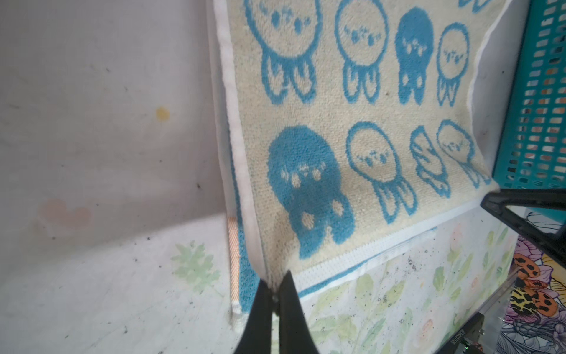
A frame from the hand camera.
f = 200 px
The point at (146, 116) has a depth from the camera of four inches.
The range from the camera to the point at (410, 282) is ten inches.
The depth of the point at (220, 103) is four inches.
Of the point at (442, 209) and the point at (336, 264), the one nearer the lens is the point at (336, 264).
